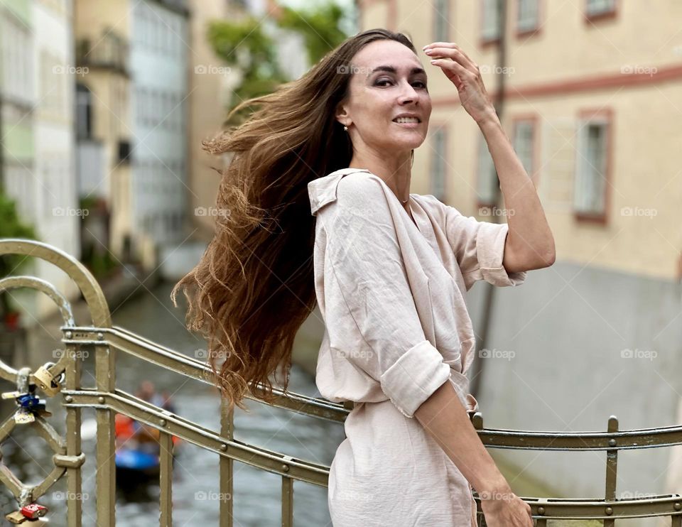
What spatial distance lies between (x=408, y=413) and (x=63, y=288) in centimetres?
2147

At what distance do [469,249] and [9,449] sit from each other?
14.9 metres

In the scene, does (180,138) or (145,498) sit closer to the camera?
(145,498)

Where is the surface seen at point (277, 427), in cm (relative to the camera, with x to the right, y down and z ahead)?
(-132, 341, 2070)

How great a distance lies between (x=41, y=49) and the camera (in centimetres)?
2009

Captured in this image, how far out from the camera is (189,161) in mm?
44719

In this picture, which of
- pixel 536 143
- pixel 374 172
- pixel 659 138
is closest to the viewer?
pixel 374 172

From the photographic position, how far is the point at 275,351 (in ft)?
5.90

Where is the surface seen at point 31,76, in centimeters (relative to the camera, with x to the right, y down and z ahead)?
(-590, -357, 1905)

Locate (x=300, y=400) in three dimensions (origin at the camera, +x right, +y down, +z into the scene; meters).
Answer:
(-0.07, 0.25, 1.84)

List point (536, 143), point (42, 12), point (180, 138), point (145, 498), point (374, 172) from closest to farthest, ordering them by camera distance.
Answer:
1. point (374, 172)
2. point (536, 143)
3. point (145, 498)
4. point (42, 12)
5. point (180, 138)

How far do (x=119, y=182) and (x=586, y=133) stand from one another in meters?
24.4

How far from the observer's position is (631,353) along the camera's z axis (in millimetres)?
9914

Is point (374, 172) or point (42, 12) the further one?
point (42, 12)

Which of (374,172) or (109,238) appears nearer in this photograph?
(374,172)

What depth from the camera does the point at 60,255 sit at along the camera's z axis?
187cm

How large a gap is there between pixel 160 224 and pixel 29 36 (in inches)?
857

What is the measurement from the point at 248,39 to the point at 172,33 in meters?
9.20

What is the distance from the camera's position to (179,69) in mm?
42719

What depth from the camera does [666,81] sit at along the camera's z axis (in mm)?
9430

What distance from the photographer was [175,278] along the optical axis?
42.9 m

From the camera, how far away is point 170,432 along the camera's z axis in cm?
190

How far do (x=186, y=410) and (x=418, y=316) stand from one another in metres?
19.9
